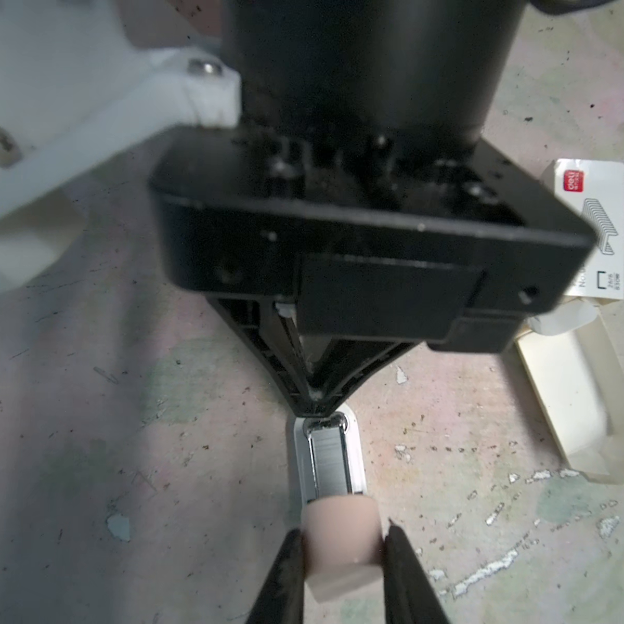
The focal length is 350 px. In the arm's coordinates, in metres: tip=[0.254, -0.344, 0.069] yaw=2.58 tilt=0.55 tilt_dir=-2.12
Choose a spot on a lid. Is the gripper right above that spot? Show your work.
Lid: pixel (342, 556)
Spot straight below the gripper: (339, 540)
Error right in the picture ≈ 0.001 m
Error up in the picture ≈ 0.001 m
Picture right, in the arm's axes = (cos(yaw), sin(yaw)) = (cos(2.58), sin(2.58)) = (-0.846, 0.533)
Picture up, in the arm's axes = (-sin(yaw), cos(yaw)) = (-0.533, -0.846)
Move = error right × picture right + error up × picture up = 0.001 × (-0.846, 0.533) + 0.001 × (-0.533, -0.846) = (-0.001, 0.000) m
Target = tip + move = (0.254, -0.344) + (-0.001, 0.000) = (0.253, -0.344) m
Length of the move = √((-0.001)² + 0.000²) = 0.001 m
Lined up (within 0.02 m)? 0.001 < 0.02, so yes
